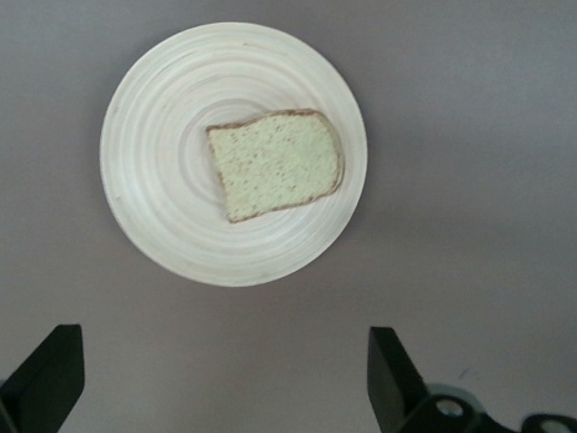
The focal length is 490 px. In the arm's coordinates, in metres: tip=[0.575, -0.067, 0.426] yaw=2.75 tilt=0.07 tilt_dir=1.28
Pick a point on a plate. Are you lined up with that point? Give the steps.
Plate: pixel (217, 72)
Where the gripper would land: (245, 170)
Error right in the image ≈ -0.029 m
Error up in the image ≈ 0.112 m
Image right, in the arm's axes = (cos(yaw), sin(yaw)) = (cos(2.75), sin(2.75)) = (-0.924, 0.382)
Image up, in the arm's axes = (-sin(yaw), cos(yaw)) = (-0.382, -0.924)
Move = error right · image right + error up · image up = -0.029 · (-0.924, 0.382) + 0.112 · (-0.382, -0.924) = (-0.016, -0.115) m
Goal = tip + move = (0.575, -0.067) + (-0.016, -0.115) = (0.559, -0.182) m
Length of the move = √((-0.016)² + (-0.115)²) = 0.116 m
Lined up (within 0.02 m)? 0.116 ≥ 0.02, so no
